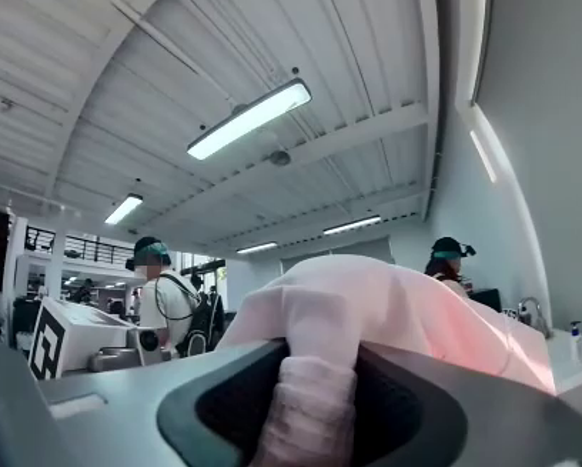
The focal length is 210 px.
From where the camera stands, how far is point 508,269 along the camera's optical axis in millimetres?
1114

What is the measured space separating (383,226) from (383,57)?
3416 millimetres

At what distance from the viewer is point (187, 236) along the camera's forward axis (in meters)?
4.342

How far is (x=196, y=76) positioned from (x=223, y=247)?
11.535 ft

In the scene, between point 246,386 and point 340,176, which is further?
point 340,176

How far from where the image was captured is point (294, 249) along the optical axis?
4.564 metres

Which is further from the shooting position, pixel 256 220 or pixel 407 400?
pixel 256 220

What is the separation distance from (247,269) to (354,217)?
262.4 centimetres

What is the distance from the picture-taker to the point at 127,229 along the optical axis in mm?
3836

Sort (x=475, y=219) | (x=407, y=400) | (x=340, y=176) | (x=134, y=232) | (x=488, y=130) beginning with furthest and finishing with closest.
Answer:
(x=134, y=232) → (x=340, y=176) → (x=475, y=219) → (x=488, y=130) → (x=407, y=400)

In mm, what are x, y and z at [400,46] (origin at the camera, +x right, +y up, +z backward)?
(784, 1428, -1182)

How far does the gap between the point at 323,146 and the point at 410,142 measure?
113.0cm

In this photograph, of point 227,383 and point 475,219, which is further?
point 475,219

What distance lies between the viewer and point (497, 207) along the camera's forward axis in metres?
1.154

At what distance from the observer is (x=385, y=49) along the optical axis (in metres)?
1.226

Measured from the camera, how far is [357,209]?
3.743 meters

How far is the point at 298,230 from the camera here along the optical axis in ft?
13.558

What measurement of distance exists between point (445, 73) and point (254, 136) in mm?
1875

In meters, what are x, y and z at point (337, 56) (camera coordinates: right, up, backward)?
(0.317, 1.343, -1.324)

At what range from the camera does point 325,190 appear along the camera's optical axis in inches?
133.55

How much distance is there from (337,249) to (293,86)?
3.674m

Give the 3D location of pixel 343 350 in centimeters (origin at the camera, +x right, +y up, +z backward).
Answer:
(2.2, -5.1, -8.4)

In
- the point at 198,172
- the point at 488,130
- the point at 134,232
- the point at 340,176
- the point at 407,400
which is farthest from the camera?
the point at 134,232
